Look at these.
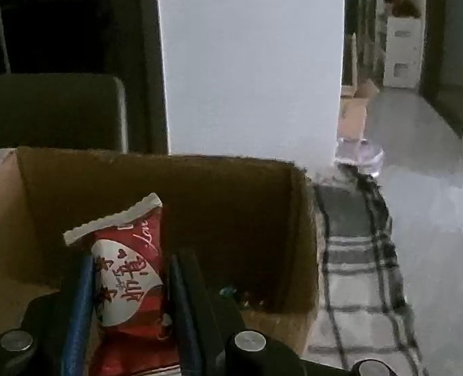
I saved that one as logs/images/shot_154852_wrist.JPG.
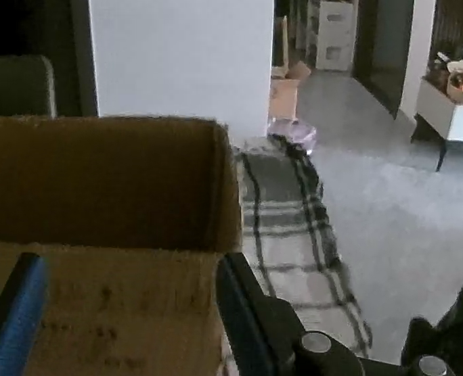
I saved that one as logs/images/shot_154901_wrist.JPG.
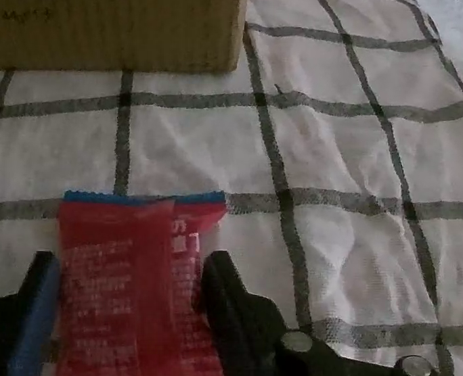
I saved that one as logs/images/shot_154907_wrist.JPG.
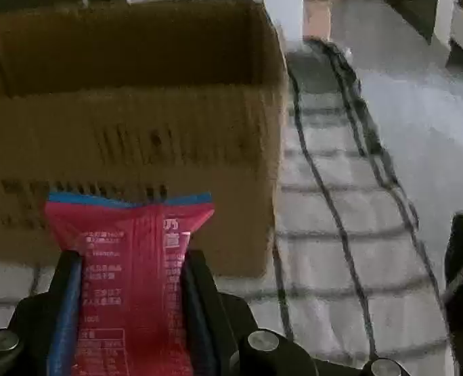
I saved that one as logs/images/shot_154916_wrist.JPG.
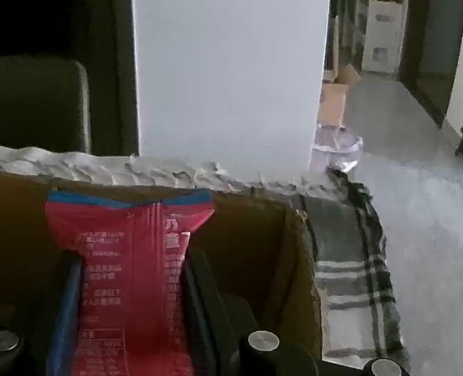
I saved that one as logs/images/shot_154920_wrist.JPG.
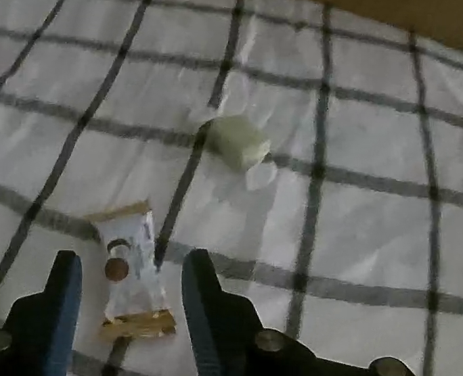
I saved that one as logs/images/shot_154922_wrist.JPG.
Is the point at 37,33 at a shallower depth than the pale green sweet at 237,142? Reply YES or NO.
NO
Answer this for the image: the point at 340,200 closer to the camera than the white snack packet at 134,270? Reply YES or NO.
NO
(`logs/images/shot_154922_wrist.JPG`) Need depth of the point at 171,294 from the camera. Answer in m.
0.15 m
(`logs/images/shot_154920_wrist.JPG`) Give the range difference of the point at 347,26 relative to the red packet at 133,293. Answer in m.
3.25 m
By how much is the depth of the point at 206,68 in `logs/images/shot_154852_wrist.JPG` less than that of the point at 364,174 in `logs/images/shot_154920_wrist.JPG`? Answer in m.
0.64 m
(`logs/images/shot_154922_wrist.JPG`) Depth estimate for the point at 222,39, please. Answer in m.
0.23 m
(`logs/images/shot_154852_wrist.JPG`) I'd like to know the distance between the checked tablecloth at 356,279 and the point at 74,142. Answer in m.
0.50 m
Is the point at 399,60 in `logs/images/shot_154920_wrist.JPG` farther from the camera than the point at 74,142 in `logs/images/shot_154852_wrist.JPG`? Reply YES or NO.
YES
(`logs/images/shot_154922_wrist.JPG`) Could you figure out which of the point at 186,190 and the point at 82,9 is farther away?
The point at 82,9
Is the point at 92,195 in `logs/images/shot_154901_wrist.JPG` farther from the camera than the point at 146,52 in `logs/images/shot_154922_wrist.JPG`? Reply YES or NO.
YES
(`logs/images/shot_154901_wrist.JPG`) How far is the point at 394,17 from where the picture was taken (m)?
2.66 m
